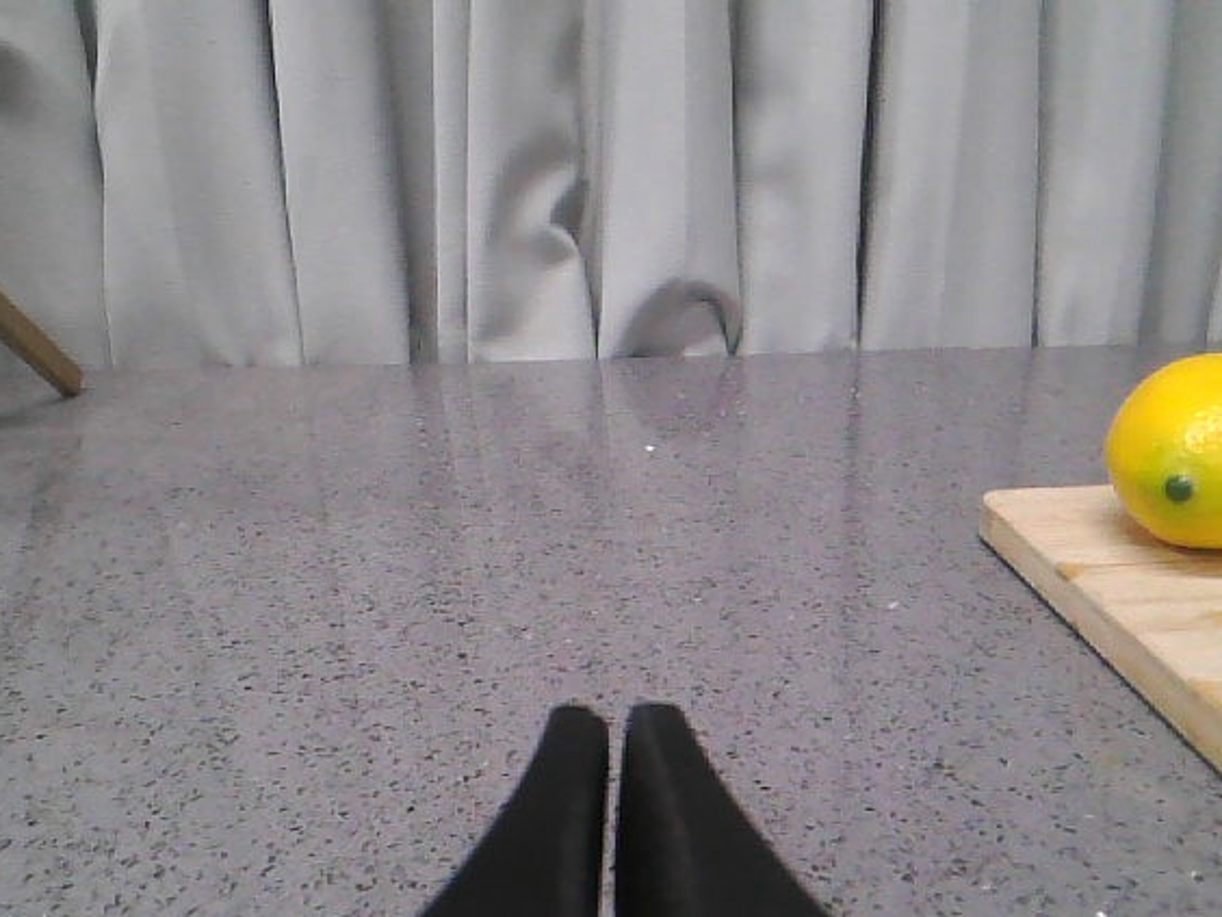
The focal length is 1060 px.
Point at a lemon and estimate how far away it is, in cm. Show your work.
Position in the image: (1210, 434)
Edges: (1206, 354), (1206, 547)
Apparent span = 547 - 354 = 193 px
True span ≈ 6.4 cm
Distance from the camera = focal length * true span / apparent span = 1060 * 6.4 / 193 = 35.2 cm
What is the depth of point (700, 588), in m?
0.388
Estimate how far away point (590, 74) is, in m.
0.700
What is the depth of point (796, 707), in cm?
30.8
